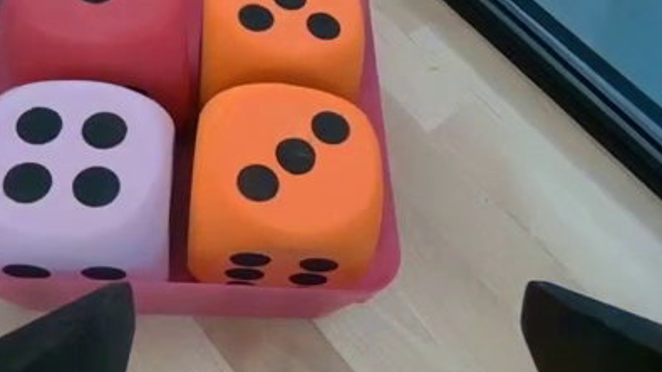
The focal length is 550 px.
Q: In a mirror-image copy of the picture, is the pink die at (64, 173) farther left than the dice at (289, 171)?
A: no
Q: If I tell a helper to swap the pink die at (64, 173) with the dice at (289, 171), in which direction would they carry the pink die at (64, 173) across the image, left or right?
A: right
